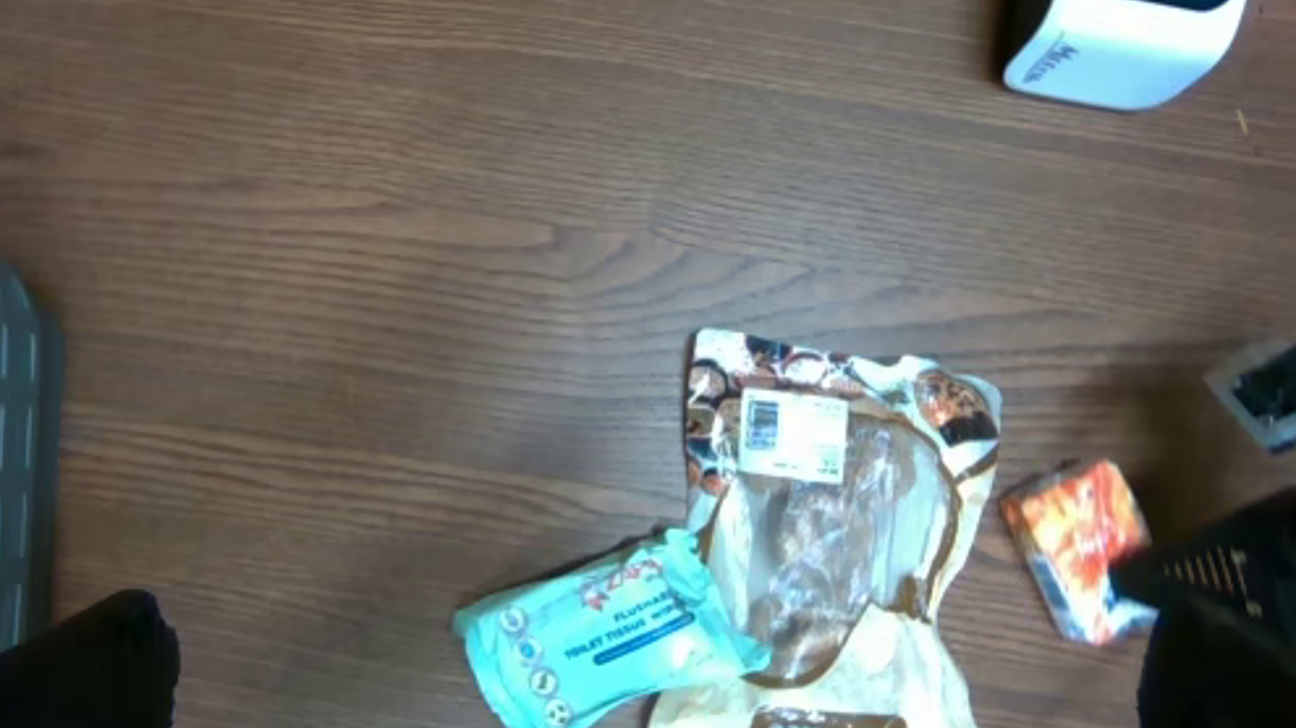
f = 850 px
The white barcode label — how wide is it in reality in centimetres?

About 4.7 cm.

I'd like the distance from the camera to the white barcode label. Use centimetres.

About 39.9 cm.

